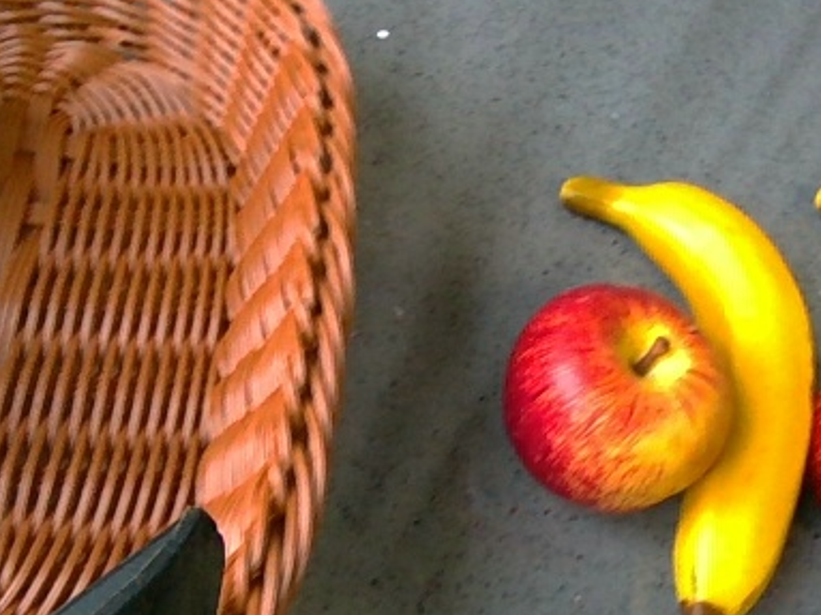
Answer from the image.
The red apple at (620, 397) width in inches? Number only. 2.8
